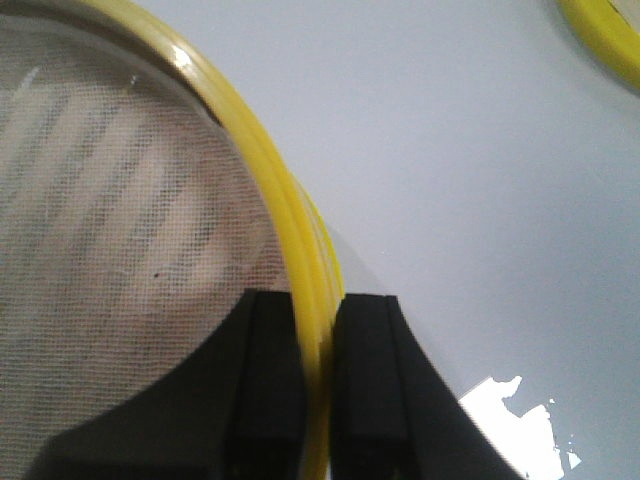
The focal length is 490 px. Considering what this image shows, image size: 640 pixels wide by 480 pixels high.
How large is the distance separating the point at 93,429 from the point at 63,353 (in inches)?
3.98

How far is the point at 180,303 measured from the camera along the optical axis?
14.8 cm

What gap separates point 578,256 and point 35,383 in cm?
26.4

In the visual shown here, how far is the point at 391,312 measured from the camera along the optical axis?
4.16 inches

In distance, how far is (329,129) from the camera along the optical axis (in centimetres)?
29.1

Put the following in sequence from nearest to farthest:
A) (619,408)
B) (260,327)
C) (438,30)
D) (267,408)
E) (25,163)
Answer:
(267,408) → (260,327) → (25,163) → (619,408) → (438,30)

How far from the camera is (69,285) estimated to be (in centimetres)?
15.4

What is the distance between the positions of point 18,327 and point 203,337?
0.199 feet

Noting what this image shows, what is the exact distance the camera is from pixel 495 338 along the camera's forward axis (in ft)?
0.855

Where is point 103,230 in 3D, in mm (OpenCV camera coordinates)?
(-68, 4, 154)

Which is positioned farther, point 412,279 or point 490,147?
point 490,147

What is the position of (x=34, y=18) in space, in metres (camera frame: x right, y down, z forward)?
(-0.086, -0.060, 0.148)

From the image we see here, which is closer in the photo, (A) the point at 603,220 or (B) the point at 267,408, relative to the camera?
(B) the point at 267,408

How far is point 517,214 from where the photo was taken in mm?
281

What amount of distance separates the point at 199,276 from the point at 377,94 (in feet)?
0.626

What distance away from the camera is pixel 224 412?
71 millimetres

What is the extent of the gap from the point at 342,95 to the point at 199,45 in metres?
0.093

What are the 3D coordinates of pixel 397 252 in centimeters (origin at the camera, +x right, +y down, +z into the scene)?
(4.3, 1.9, 27.1)

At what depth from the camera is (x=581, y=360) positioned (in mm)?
259

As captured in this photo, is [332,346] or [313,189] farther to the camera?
[313,189]

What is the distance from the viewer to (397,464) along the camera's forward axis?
72mm

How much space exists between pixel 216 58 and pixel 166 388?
0.260 meters

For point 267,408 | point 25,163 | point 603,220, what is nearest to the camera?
point 267,408
